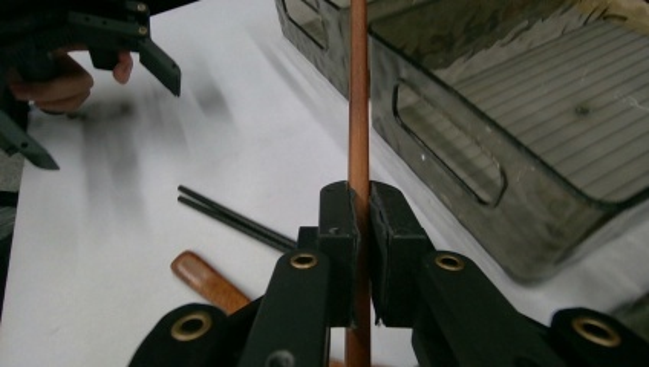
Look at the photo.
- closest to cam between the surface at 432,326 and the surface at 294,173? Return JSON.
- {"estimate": "surface at 432,326"}
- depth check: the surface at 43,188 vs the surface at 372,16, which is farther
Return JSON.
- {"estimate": "surface at 43,188"}
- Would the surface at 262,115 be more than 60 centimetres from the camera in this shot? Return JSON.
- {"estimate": false}
